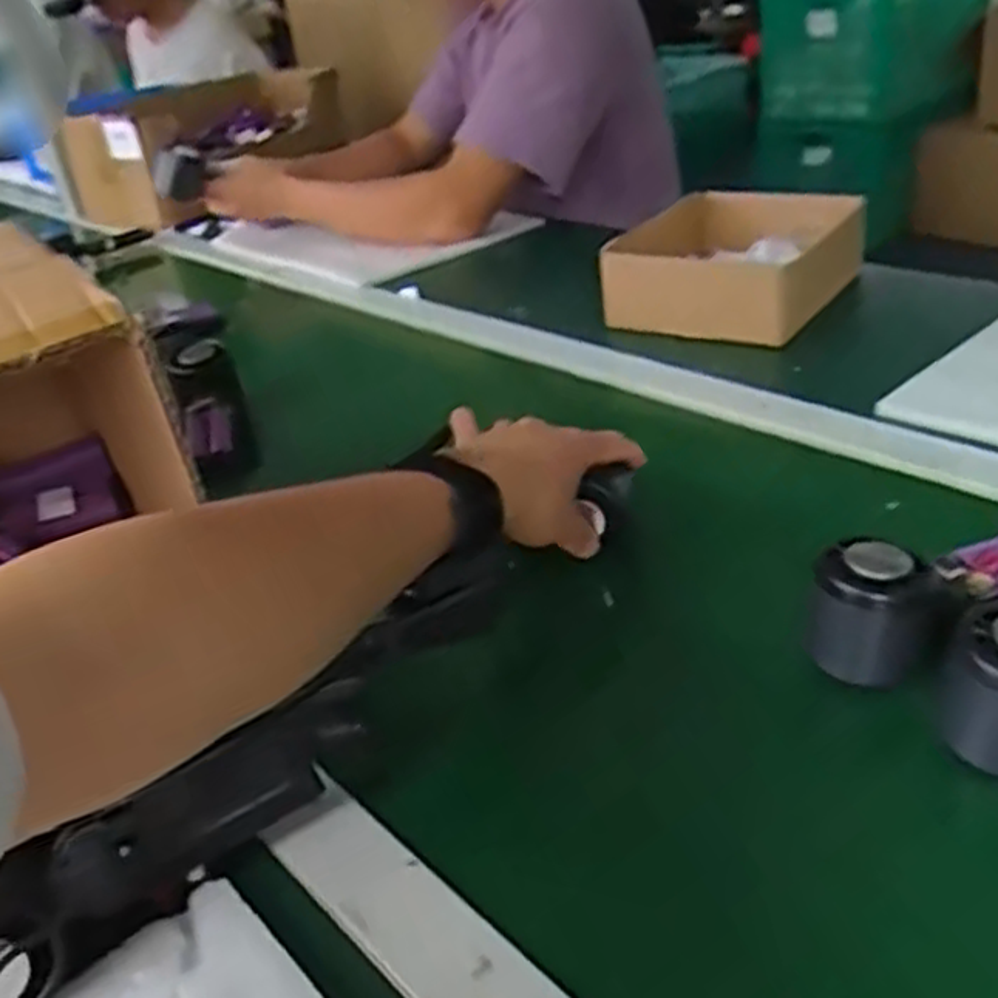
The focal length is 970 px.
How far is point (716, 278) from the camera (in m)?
0.88
